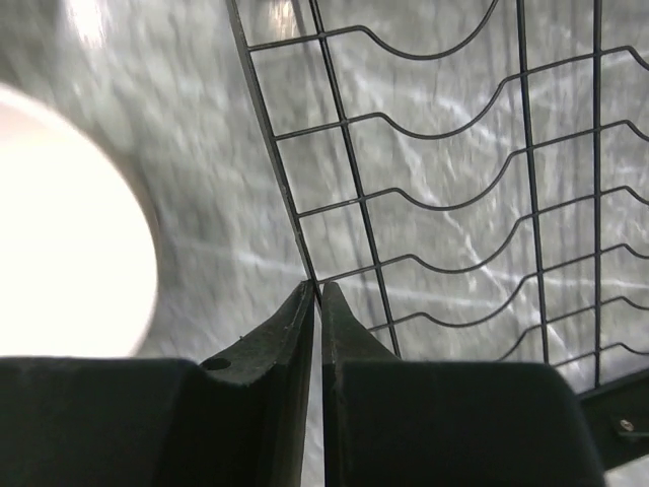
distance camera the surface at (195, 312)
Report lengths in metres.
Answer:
0.215 metres.
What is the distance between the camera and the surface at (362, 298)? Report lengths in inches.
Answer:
9.2 inches.
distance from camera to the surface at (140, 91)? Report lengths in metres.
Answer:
0.176 metres.
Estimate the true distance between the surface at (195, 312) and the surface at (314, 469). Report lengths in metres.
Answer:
0.141 metres.
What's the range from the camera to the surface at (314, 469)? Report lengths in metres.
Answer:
0.267 metres.
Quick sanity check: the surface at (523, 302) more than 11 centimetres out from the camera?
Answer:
Yes.
